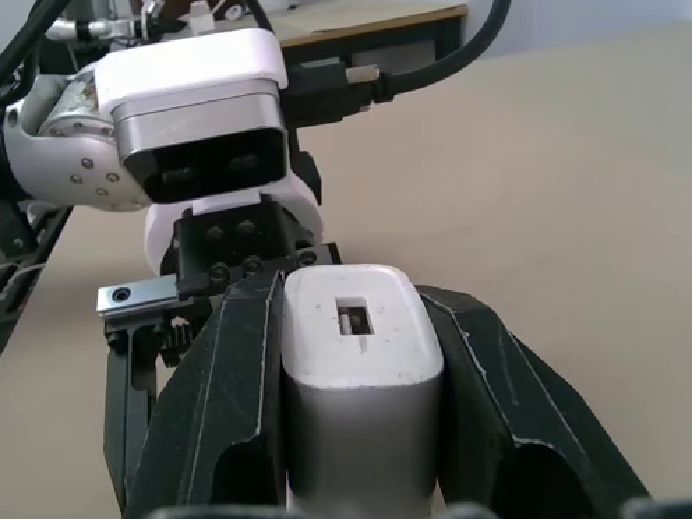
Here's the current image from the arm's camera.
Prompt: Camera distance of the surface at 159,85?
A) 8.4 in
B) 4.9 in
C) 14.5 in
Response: B

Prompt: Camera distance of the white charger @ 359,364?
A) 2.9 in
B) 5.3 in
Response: A

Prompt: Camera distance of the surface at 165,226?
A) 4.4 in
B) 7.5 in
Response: B

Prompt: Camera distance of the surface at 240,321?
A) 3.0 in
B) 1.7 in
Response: A

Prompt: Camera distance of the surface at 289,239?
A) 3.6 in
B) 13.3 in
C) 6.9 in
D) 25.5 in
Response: C

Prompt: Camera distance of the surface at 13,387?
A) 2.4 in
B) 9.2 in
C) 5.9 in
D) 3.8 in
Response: B

